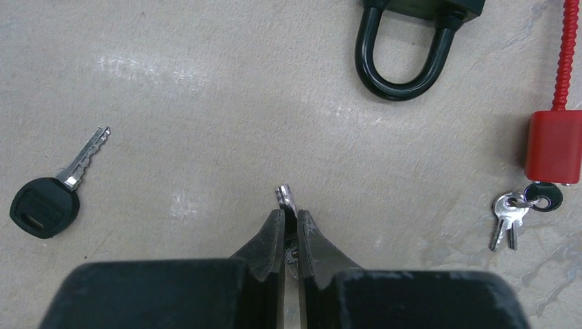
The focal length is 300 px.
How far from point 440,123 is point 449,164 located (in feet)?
0.07

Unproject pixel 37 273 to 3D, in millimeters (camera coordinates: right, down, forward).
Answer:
(-134, 55, 153)

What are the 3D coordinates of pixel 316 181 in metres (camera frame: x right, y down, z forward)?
(0.010, 0.007, 0.151)

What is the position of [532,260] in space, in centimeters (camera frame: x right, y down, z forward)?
(13.0, 5.0, 16.2)

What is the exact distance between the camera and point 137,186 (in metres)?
0.15

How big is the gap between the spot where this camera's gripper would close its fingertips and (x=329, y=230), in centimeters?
2.1

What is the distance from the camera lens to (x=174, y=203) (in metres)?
0.15

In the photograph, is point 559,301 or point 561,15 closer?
point 561,15

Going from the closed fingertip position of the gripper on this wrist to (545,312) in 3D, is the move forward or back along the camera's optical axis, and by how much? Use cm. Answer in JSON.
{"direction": "forward", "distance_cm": 1.9}

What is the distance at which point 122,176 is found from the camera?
14.7 cm

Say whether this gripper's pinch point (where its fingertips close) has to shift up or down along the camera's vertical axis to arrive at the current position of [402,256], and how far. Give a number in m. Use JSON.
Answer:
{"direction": "down", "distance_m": 0.021}

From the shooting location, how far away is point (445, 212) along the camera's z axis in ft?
0.51

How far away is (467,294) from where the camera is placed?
0.103 ft

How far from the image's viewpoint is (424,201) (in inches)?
6.10

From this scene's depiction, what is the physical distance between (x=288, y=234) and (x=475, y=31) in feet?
0.43

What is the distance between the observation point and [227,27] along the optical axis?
13.9cm

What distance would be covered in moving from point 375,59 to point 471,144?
66mm

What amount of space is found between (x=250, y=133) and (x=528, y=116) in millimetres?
141

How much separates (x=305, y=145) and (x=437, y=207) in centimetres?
7.7

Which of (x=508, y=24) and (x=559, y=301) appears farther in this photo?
(x=559, y=301)

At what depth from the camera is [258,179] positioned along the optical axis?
15.0 cm

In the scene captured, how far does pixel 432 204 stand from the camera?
0.15 metres

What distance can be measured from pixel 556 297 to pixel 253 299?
203 millimetres

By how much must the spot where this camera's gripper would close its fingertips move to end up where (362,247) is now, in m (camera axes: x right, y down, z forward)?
(0.037, 0.016, 0.009)

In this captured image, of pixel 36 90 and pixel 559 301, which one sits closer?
pixel 36 90
